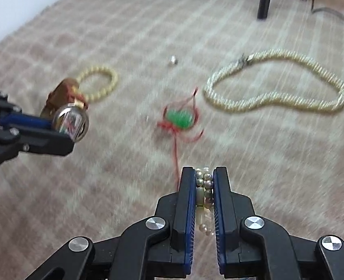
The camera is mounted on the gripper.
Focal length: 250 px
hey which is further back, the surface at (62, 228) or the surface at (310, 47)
the surface at (310, 47)
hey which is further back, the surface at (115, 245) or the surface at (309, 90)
the surface at (309, 90)
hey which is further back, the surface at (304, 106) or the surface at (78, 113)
the surface at (304, 106)
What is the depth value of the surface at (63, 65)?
13.0 inches
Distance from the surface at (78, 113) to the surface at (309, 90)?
9.0 inches
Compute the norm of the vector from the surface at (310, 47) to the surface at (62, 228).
13.9 inches
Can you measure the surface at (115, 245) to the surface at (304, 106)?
8.7 inches
